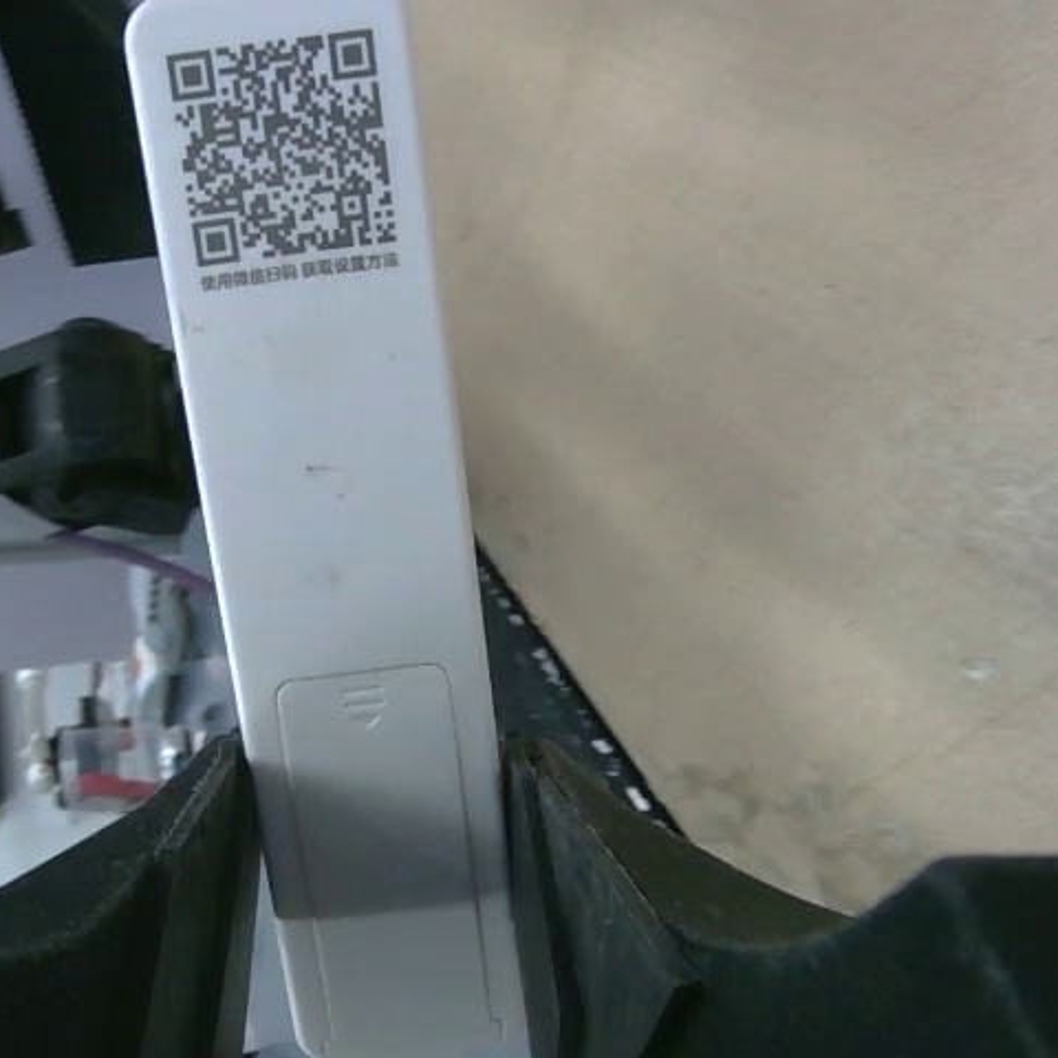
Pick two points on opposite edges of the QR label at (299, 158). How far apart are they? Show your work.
True size ~ 2.5 cm
Endpoints: (183, 175), (386, 146)
Apparent size = sqrt((386 - 183)**2 + (175 - 146)**2) = 205 px
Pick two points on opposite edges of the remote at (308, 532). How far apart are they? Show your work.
True size ~ 3.4 cm
Endpoints: (211, 546), (469, 511)
Apparent size = sqrt((469 - 211)**2 + (546 - 511)**2) = 260 px
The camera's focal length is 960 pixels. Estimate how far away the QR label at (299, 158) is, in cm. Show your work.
Depth = focal length * true size / apparent size = 960 * 2.5 / 205 = 11.7 cm
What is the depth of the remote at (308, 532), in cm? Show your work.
Depth = focal length * true size / apparent size = 960 * 3.4 / 260 = 12.6 cm
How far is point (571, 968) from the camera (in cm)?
10.9
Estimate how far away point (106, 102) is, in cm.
18.3
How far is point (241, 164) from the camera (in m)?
0.12
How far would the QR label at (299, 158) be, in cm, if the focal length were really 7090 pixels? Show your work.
Depth = focal length * true size / apparent size = 7090 * 2.5 / 205 = 86.5 cm
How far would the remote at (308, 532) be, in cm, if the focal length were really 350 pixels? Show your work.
Depth = focal length * true size / apparent size = 350 * 3.4 / 260 = 4.6 cm
